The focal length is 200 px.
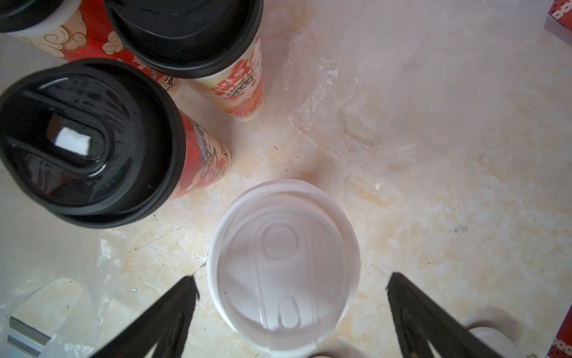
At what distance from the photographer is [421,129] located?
0.295 metres

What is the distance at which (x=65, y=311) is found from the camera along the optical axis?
10.96 inches

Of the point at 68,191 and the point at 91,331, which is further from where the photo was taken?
the point at 91,331

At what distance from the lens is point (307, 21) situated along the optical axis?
28.9 cm

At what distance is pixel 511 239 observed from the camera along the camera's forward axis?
0.987 ft

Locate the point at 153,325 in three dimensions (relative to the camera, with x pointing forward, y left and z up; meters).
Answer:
(0.069, 0.046, -0.048)

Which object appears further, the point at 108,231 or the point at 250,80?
the point at 108,231

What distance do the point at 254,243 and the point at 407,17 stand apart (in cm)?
36.9

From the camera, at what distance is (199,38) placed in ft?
0.353

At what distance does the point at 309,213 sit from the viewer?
0.350ft

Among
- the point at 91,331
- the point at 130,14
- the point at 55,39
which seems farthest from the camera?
the point at 91,331

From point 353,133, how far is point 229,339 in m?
0.328

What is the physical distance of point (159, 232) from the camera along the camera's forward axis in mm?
283

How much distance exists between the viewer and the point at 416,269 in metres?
0.295

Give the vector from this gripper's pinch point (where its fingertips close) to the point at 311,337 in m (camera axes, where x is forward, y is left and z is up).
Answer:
(0.011, -0.012, -0.029)

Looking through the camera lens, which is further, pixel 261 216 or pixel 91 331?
pixel 91 331

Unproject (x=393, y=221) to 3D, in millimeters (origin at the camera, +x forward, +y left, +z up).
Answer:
(293, -155, -61)

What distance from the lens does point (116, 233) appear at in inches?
11.06

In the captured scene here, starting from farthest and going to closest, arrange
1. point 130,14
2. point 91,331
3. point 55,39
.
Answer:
point 91,331 → point 55,39 → point 130,14

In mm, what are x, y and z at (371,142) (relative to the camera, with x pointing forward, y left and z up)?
(292, -121, 46)

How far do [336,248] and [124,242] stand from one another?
1.027ft

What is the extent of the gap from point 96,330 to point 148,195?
31.3cm

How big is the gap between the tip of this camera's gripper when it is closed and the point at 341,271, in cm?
3.1

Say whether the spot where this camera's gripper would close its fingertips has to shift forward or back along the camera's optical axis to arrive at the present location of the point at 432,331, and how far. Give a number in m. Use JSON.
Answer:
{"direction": "back", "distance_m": 0.026}

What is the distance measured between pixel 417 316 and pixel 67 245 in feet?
1.351

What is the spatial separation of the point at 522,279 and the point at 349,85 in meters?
0.377

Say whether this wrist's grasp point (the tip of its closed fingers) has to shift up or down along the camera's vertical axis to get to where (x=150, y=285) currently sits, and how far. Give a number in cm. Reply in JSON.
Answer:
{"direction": "down", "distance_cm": 9.3}
